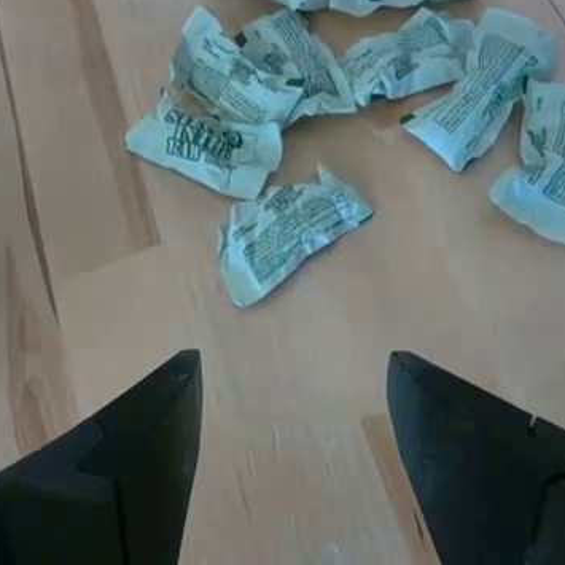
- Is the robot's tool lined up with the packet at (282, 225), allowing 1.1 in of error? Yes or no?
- yes
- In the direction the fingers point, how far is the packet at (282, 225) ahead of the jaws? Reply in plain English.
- Along the gripper's pointing direction, the packet at (282, 225) lies ahead of the fingertips by 0.070 m.
